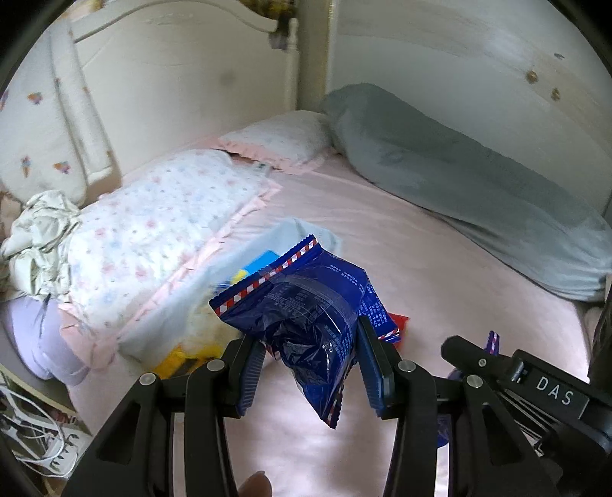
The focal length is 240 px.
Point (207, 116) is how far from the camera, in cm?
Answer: The camera is 69.9 cm from point (207, 116).
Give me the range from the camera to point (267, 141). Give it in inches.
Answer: Its depth is about 29.6 in.
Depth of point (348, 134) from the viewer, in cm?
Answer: That's 72.9 cm.
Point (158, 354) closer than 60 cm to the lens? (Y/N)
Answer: Y
